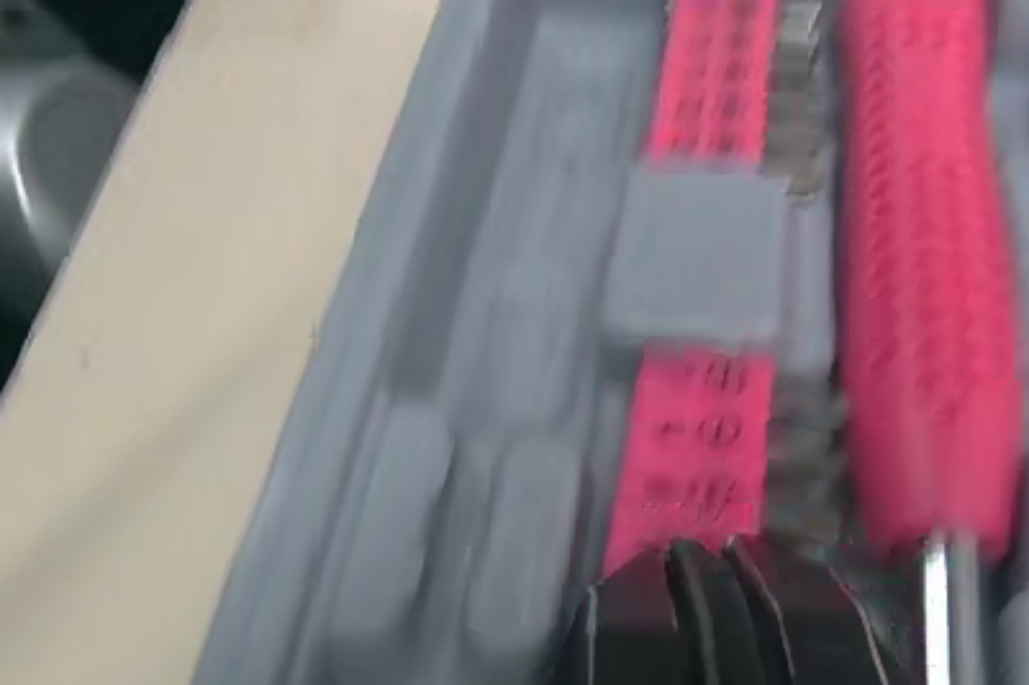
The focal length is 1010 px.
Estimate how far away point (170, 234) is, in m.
0.157
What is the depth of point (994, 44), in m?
0.156
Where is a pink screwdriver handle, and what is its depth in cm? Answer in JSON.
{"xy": [927, 352], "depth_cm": 11.8}
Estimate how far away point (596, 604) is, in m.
0.084
